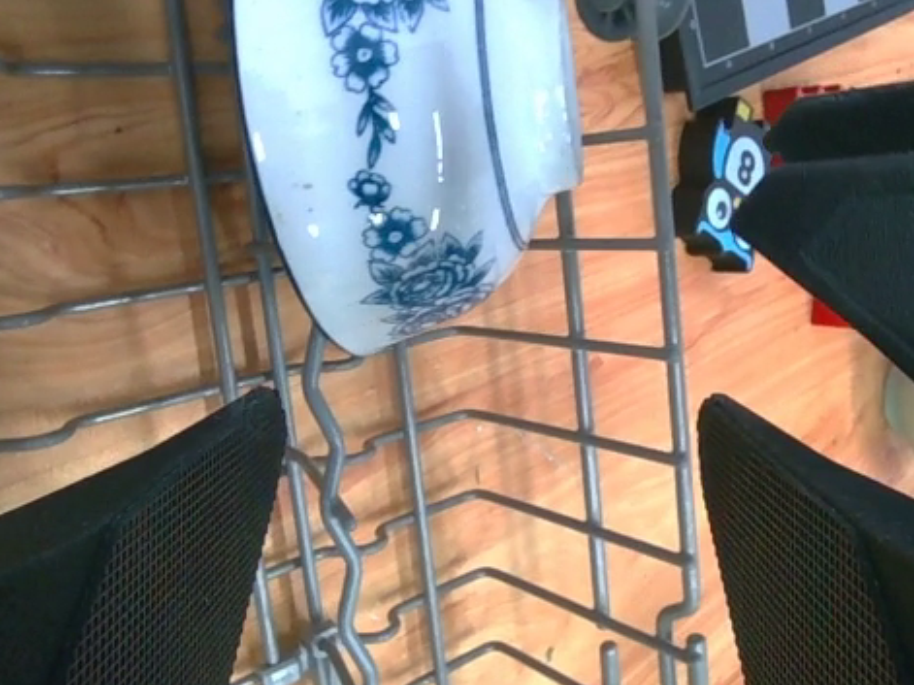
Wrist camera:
Along the gripper's pointing direction, how far is the fingertip plane from the white bowl at (404, 43), in m? Number only.
=> 0.053
how far away is the dish rack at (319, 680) from the camera in this shot
Measure in m. Number only.
=> 0.250
Left or right of the gripper: the white bowl at (404, 43)?
=> left
By how much, and which way, is the dish rack off to the side of the gripper, in m? Number only. Positive means right.
=> -0.050
